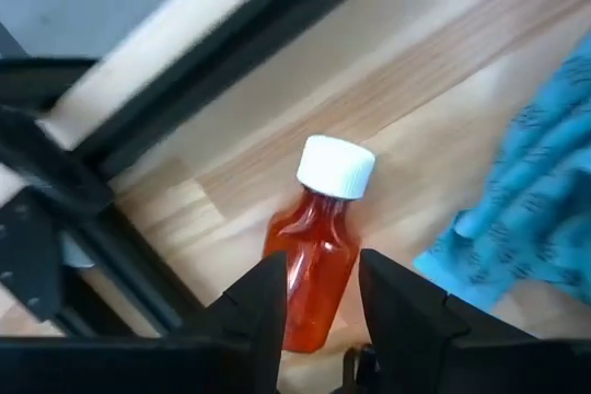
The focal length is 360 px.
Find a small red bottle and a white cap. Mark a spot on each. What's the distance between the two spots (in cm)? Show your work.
Small red bottle: pixel (310, 231), depth ≈ 15.1 cm
White cap: pixel (337, 163), depth ≈ 14.0 cm
Offset across the image ≈ 2.9 cm
Depth offset = 15.1 − 14.0 = 1.1 cm
Distance = √(offset across the image² + depth offset²) = √(2.9² + 1.1²) = 3.1 cm
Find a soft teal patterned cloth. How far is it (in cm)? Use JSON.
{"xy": [548, 230], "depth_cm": 15.0}
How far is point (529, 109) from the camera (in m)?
0.13
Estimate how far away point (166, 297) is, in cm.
19.1
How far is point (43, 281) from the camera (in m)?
0.19
